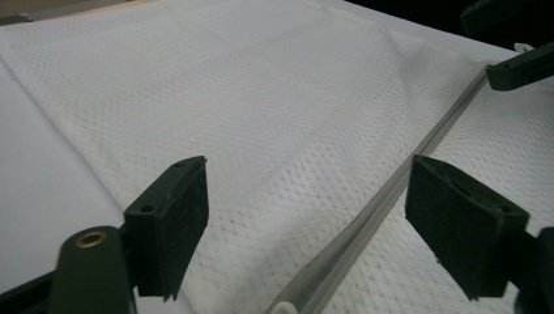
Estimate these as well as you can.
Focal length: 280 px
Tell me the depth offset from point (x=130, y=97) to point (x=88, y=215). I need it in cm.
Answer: -8.0
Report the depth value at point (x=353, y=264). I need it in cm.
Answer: 15.3
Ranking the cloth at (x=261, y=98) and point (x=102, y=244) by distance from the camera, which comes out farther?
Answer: cloth at (x=261, y=98)
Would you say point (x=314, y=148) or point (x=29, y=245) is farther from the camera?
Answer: point (x=314, y=148)
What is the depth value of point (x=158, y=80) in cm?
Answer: 26.7
